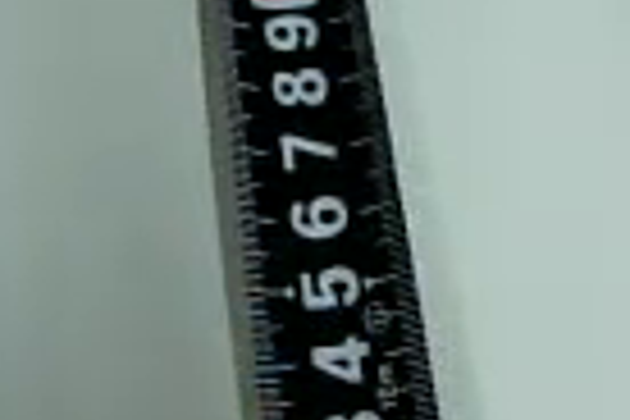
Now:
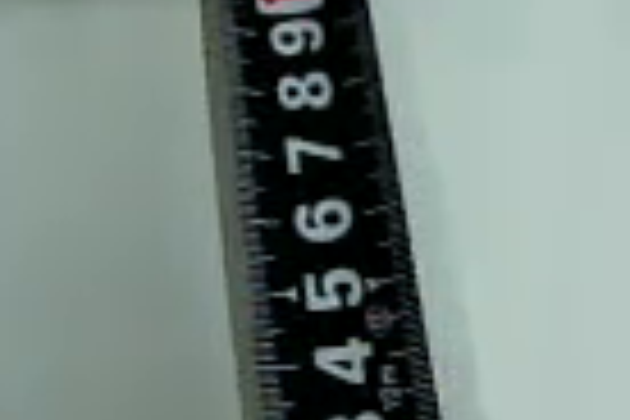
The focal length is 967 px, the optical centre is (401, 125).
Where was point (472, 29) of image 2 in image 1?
out of view
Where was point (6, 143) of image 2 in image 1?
[3, 2]
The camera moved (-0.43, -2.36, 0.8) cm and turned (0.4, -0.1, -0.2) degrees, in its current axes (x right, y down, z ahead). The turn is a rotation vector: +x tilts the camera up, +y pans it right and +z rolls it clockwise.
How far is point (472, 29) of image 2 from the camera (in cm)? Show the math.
In image 1: out of view, so can't triangulate
Depth ≈ 15.3 cm
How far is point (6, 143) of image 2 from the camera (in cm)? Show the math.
In image 1: (3, 2)
Lens distortion: too large to triangulate
Depth ≈ 14.9 cm
